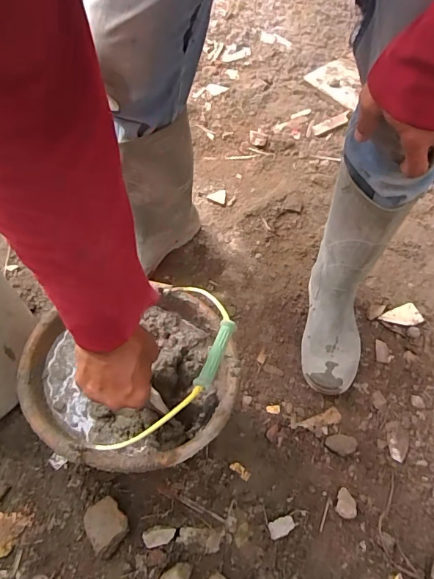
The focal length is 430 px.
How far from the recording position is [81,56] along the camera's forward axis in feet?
0.940

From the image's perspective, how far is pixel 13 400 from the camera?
2.374 ft

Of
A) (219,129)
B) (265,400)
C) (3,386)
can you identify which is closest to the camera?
(3,386)

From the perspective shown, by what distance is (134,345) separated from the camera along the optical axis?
45.5 cm

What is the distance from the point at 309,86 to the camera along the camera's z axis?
113.7cm

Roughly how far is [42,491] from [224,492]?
11.62 inches

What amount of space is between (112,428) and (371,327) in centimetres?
52.5

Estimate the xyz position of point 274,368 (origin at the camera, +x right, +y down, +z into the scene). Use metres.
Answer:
(0.108, 0.147, 0.805)

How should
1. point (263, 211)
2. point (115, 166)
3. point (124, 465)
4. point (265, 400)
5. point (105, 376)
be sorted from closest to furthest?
point (115, 166), point (105, 376), point (124, 465), point (265, 400), point (263, 211)

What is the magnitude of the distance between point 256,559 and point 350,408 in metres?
0.290

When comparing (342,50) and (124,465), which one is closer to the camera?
(124,465)

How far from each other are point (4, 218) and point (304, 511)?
0.607 metres

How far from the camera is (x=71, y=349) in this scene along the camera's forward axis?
0.643m

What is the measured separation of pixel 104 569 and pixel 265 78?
1175mm

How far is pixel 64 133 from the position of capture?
29.7 centimetres

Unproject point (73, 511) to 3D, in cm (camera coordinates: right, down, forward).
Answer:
(-22.6, 35.1, 68.0)

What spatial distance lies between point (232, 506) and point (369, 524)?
0.701 feet

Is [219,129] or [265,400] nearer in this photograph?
[265,400]

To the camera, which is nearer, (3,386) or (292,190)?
(3,386)

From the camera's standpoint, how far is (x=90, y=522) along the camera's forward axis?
2.112 ft

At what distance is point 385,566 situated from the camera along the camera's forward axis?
0.641 metres

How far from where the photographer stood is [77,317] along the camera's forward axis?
0.411 meters

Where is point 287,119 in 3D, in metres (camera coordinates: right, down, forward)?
(0.181, -0.439, 1.113)
